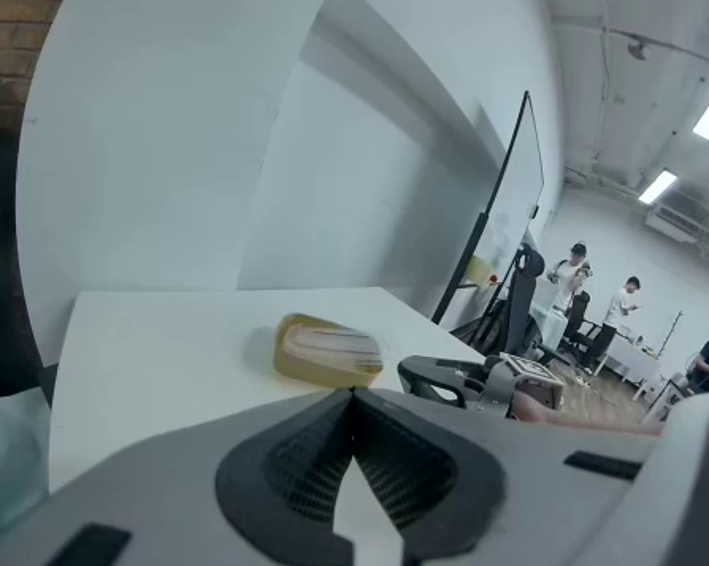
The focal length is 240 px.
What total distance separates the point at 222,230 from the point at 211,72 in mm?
270

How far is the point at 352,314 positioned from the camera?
1.889ft

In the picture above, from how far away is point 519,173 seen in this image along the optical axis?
97.0cm

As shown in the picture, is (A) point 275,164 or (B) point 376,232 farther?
(B) point 376,232

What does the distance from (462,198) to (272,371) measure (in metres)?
1.404

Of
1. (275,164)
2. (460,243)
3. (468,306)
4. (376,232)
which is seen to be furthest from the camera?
(468,306)

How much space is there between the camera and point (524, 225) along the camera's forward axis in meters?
1.518

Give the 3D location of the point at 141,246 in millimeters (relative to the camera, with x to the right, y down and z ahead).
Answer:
(-351, -58, 311)

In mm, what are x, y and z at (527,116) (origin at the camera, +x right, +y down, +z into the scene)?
(754, -709, 772)

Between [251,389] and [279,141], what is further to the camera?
[279,141]

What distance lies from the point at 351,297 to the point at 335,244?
263mm

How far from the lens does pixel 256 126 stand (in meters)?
0.346

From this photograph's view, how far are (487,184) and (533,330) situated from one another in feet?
4.614

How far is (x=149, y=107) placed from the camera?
0.745 ft

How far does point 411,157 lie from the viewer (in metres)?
0.893

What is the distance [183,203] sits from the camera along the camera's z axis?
0.329m

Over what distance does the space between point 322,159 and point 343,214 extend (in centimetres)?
21.0

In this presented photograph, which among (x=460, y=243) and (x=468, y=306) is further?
(x=468, y=306)

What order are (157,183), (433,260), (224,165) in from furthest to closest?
(433,260), (224,165), (157,183)

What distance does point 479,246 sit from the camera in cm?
93.5

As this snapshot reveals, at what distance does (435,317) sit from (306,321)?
2.420 ft

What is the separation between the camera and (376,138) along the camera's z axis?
74.2cm

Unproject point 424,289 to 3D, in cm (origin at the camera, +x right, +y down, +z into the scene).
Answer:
(45.0, 4.2, 151.1)
